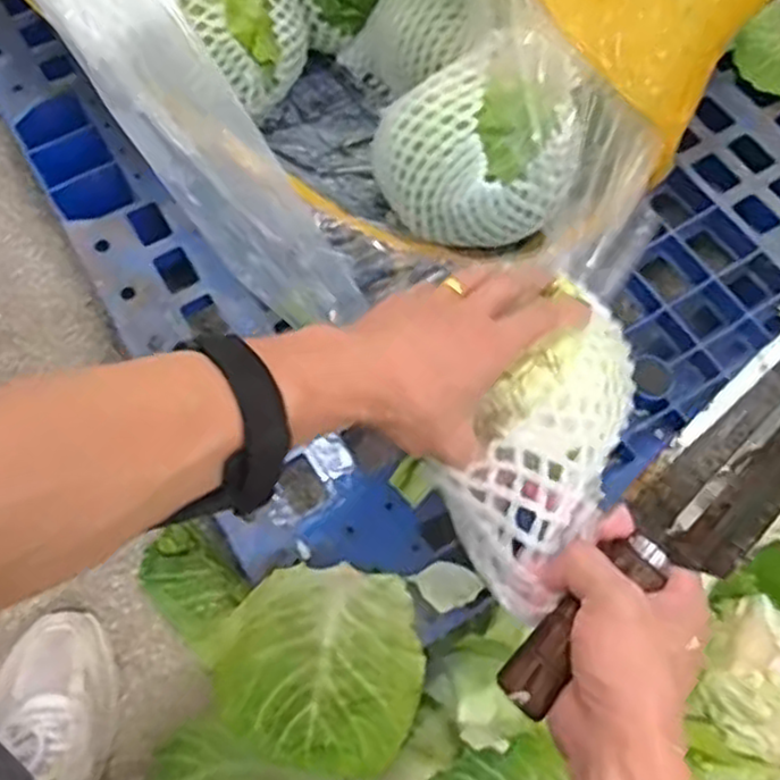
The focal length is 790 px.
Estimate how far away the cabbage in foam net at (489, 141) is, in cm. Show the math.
Edge pixels: (494, 31), (494, 251)
True size ≈ 16.3 cm
Size in the image = 251 - 31 = 220 px
Depth = focal length × true size / size in the image = 790 × 16.3 / 220 = 58.5 cm
